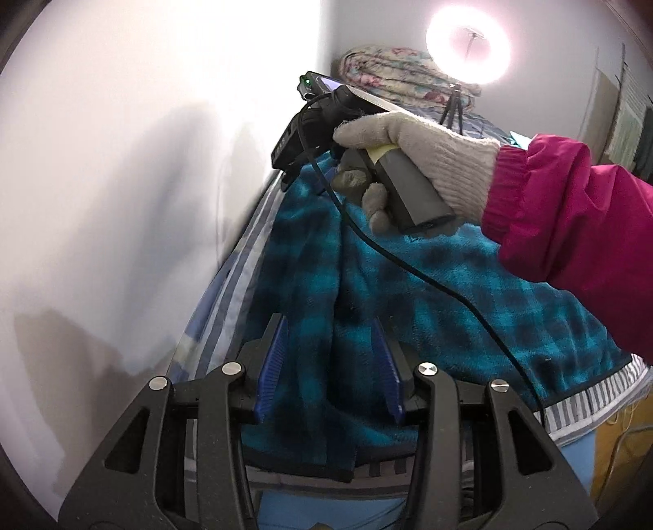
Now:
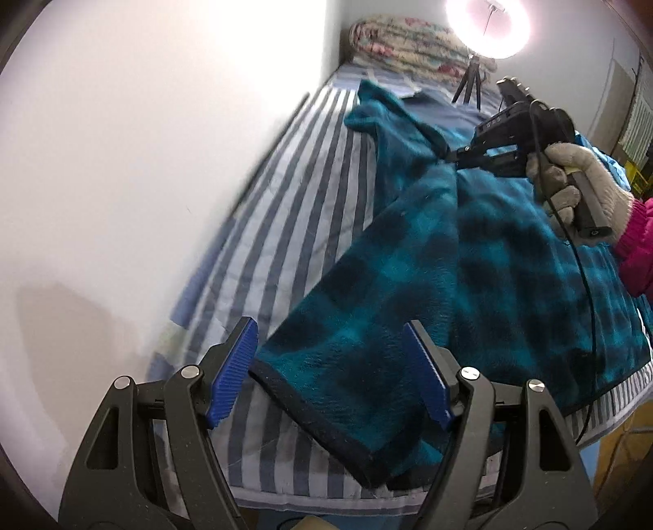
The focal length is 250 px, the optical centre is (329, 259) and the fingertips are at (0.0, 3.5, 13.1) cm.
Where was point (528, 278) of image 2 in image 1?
[491, 294]
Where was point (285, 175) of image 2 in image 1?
[277, 214]
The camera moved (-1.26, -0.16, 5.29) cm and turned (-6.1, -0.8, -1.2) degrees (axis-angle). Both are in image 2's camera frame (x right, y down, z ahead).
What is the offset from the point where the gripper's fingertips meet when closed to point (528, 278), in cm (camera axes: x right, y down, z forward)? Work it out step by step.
Match in image 1: (491, 294)
Lens distortion: too large to triangulate
Depth ≈ 20.0 cm
Right of the camera ≈ 20.9 cm
Down from the camera ≈ 2.1 cm
From the fingertips = (right, down, depth) - fingertips = (20.9, 2.1, 20.0) - (0.0, 3.5, 13.1) = (20.9, -1.4, 6.9) cm
Would the fingertips close on that exact spot? no
